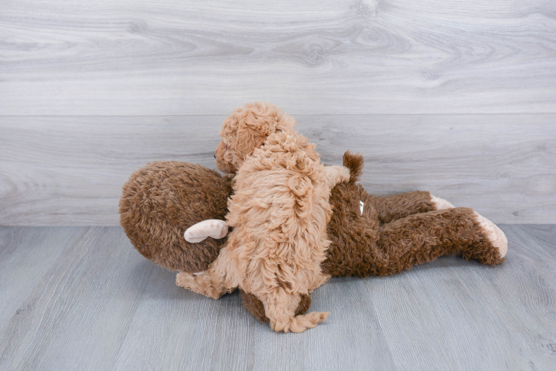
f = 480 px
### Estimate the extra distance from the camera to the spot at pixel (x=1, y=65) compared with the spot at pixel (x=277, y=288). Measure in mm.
Looks like 189 mm.

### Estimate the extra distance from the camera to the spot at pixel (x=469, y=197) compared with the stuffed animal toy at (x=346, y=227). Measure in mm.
Looks like 156 mm.

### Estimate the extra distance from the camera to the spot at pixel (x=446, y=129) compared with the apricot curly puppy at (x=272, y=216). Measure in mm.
Looks like 216 mm.

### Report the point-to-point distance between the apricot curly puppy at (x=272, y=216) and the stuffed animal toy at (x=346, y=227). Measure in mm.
Best guess: 158 mm.

